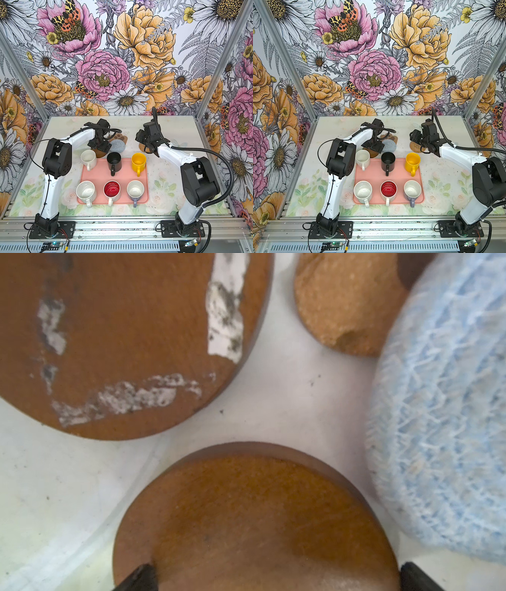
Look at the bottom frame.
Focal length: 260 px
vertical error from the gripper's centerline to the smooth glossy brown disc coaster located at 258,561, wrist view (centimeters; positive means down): -0.9
